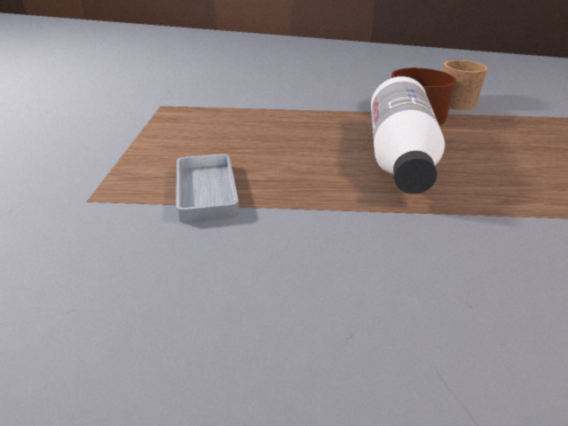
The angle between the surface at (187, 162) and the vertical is 3°.
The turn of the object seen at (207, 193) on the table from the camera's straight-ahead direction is 12°.
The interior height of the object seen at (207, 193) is 1 centimeter.
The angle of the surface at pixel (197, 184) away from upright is 90°.
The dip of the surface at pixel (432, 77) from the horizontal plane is 90°.
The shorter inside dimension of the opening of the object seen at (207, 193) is 4 centimeters.
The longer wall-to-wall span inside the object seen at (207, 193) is 8 centimeters.
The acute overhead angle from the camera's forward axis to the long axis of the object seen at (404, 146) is 8°.
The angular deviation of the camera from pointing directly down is 54°.
